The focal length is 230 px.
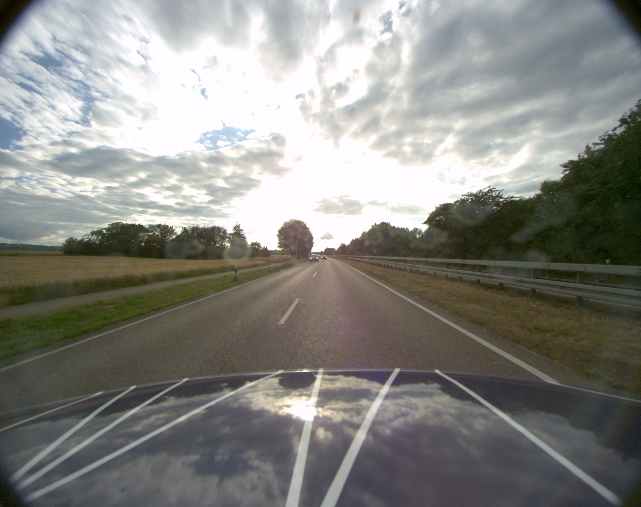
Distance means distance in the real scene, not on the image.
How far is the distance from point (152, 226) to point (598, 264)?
83.1 metres

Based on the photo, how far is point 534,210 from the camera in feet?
114

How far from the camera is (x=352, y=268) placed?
24.3 metres

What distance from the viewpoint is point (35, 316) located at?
8.86 m

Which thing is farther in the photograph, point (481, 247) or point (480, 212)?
point (481, 247)

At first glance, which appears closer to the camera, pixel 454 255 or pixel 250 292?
pixel 250 292

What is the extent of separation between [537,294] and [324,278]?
10.6m

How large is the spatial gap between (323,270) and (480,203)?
67.8 ft

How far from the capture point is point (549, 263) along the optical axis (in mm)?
19024

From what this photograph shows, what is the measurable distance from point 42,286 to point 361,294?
16726 millimetres

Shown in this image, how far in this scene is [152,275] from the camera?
1882 centimetres

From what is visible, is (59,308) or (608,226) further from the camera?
(608,226)

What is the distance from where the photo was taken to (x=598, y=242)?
16246 mm

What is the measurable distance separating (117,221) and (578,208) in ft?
275

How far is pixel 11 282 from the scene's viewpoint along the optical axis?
12.7 metres

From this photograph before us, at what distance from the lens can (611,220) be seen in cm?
1327

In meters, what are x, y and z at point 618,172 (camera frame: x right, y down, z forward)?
(16.14, -4.52, 12.22)

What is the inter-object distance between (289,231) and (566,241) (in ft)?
172

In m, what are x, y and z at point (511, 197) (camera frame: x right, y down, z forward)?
(21.97, -6.76, 26.10)

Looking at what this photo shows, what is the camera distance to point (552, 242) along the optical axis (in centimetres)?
1914

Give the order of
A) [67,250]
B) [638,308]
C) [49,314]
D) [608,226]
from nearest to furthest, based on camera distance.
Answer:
1. [638,308]
2. [49,314]
3. [608,226]
4. [67,250]

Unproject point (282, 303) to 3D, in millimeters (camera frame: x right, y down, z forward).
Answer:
(-1371, 1653, 7841)

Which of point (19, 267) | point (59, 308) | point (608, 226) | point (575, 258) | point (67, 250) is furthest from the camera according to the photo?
point (67, 250)
